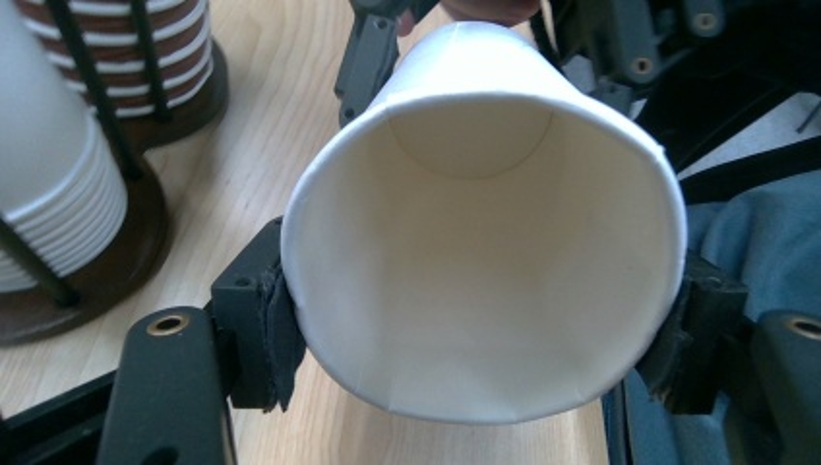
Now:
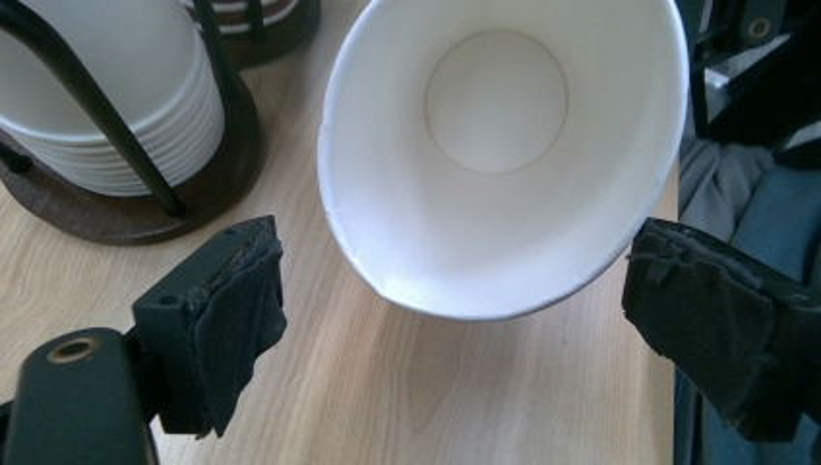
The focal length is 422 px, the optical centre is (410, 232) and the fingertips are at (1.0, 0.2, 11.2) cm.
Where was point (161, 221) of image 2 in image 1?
[50, 315]
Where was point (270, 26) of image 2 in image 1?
[175, 107]
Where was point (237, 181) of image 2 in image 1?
[140, 264]
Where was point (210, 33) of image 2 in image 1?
[106, 117]
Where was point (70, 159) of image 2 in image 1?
out of view
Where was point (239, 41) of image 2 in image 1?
[141, 123]
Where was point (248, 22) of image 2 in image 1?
[152, 104]
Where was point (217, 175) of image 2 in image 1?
[118, 260]
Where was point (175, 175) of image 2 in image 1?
[67, 262]
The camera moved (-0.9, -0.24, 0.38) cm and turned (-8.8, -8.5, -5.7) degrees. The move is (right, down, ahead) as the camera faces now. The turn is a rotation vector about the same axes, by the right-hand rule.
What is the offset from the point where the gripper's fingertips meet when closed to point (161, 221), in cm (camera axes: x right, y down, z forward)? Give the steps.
Match in image 1: (50, 315)
Lens distortion: small, but the parallax is too slight for a reliable depth
Estimated depth ~ 18.0 cm
Right of the camera = (x - centre x) * depth / focal length = (161 - 410) * 18.0 / 422 = -10.6 cm
Down from the camera = (y - centre y) * depth / focal length = (221 - 232) * 18.0 / 422 = -0.5 cm
From the fingertips = (right, down, depth) - fingertips = (-10.6, -0.5, 18.0) - (1.0, 0.2, 11.2) = (-11.6, -0.7, 6.8) cm
Would the fingertips close on that exact spot? no
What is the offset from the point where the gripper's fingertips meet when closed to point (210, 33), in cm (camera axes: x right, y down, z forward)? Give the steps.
Match in image 1: (106, 117)
Lens distortion: small, but the parallax is too slight for a reliable depth
Estimated depth ~ 16.8 cm
Right of the camera ~ -8.1 cm
Down from the camera ~ -8.0 cm
From the fingertips = (right, down, depth) - fingertips = (-8.1, -8.0, 16.8) - (1.0, 0.2, 11.2) = (-9.1, -8.2, 5.6) cm
Would the fingertips close on that exact spot? no
